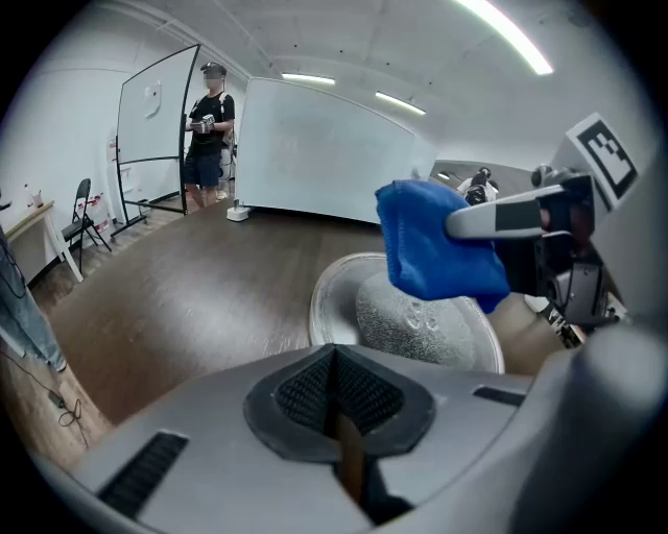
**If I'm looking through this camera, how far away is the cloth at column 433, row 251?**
Around 12.2cm.

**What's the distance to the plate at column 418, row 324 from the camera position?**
Around 15.8cm.

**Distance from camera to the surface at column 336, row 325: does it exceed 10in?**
No.

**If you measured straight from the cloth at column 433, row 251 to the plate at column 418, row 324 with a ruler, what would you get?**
Around 8.7cm.

